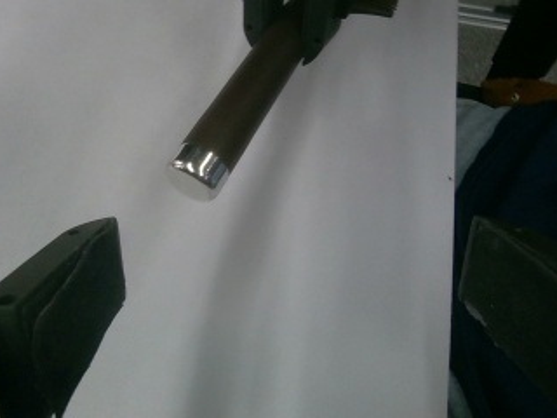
* **the point at (58,140) observed depth:** 0.182 m
* **the point at (166,114) or the point at (392,337) farther away:** the point at (166,114)
* **the point at (317,82) vs the point at (140,291) nearer:** the point at (140,291)
